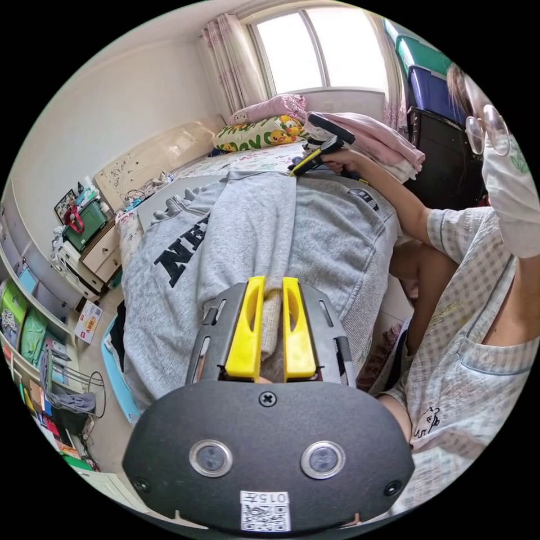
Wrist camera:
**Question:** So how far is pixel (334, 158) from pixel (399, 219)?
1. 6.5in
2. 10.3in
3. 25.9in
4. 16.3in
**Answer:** 4

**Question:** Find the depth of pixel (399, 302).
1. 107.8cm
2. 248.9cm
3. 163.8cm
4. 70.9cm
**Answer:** 1

